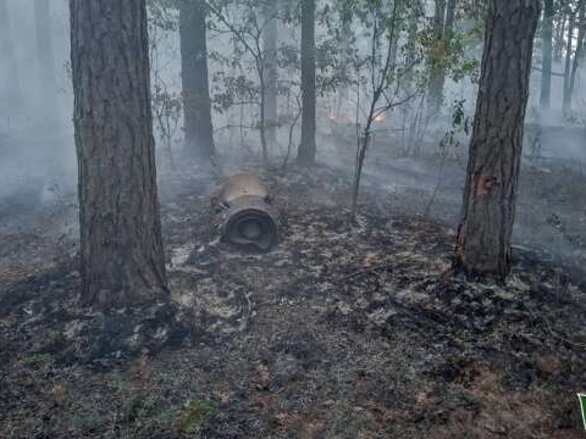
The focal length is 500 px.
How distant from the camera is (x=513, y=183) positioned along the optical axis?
5215mm

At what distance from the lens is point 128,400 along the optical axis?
396cm

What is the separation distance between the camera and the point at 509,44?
16.3 feet

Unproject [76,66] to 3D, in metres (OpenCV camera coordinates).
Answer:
(-2.04, -1.44, 4.77)

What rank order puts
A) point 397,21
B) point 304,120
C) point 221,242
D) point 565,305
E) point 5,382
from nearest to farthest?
point 5,382 → point 565,305 → point 221,242 → point 397,21 → point 304,120

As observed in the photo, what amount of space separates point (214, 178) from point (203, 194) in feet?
4.26

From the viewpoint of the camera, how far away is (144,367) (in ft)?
14.4

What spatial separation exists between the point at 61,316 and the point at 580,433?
15.4 feet

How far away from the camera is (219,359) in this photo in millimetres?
4532

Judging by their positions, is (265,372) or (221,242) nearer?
(265,372)

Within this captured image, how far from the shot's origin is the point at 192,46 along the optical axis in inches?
465

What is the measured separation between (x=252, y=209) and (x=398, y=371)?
3.13m

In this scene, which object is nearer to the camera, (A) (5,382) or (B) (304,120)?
(A) (5,382)

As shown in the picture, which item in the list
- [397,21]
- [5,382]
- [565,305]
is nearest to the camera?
[5,382]

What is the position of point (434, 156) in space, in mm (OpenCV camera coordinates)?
(4075, -1815, 14440)

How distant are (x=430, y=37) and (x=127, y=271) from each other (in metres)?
5.85

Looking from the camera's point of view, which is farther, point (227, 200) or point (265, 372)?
point (227, 200)

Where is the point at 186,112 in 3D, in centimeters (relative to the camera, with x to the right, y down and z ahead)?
(-255, -255, 1206)

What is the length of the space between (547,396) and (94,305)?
421cm

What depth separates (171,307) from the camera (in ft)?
16.7

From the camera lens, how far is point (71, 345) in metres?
4.65

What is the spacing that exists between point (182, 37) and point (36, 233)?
5.99 meters

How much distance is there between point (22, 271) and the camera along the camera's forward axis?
21.1ft
